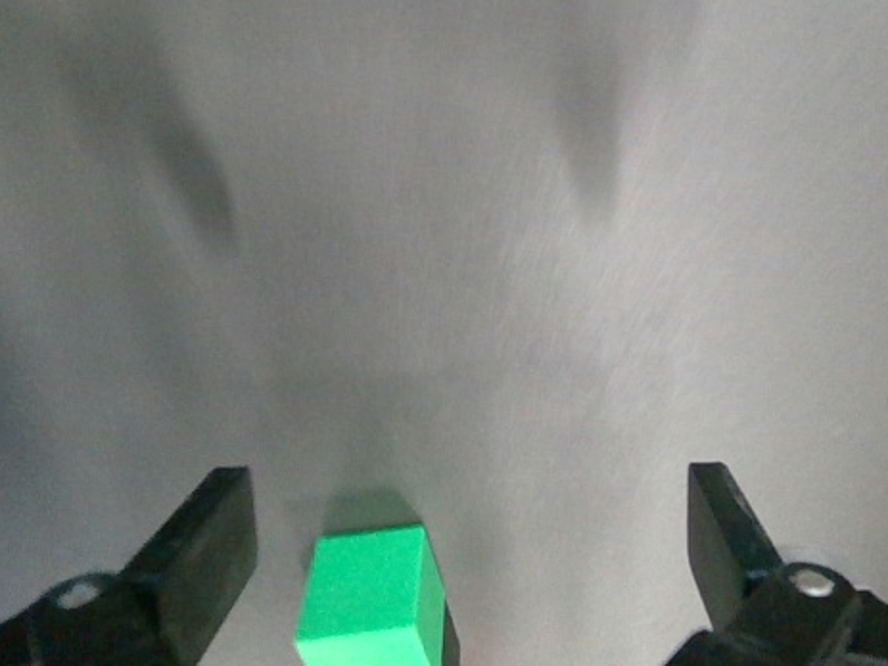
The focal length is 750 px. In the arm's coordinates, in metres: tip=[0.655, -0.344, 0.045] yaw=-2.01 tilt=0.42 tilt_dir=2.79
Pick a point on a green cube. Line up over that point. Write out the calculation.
Green cube: pixel (371, 628)
Going straight down, the gripper lands at: (475, 361)
Error right in the image ~ -0.031 m
Error up in the image ~ -0.063 m
Image right, in the arm's axes = (cos(yaw), sin(yaw)) = (cos(-2.01), sin(-2.01)) = (-0.425, -0.905)
Image up, in the arm's axes = (-sin(yaw), cos(yaw)) = (0.905, -0.425)
Move = error right * image right + error up * image up = -0.031 * (-0.425, -0.905) + (-0.063) * (0.905, -0.425) = (-0.044, 0.055) m
New position = tip + move = (0.655, -0.344) + (-0.044, 0.055) = (0.611, -0.289) m
Distance to move = sqrt((-0.044)**2 + 0.055**2) = 0.070 m
Lined up to begin with (within 0.02 m)? 0.070 >= 0.02, so no
